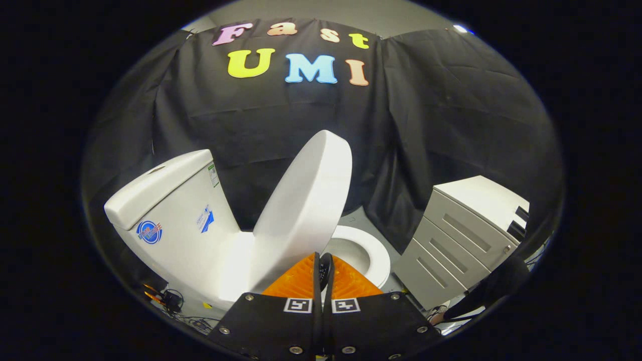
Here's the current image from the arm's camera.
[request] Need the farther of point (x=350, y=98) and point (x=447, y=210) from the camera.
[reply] point (x=350, y=98)
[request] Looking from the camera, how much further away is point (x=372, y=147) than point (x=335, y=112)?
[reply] 19.6 centimetres
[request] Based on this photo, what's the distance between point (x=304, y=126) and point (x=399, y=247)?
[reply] 120.9 centimetres
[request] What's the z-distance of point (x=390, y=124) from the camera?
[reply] 110.2 centimetres
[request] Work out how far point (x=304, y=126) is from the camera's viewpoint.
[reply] 101.2 centimetres
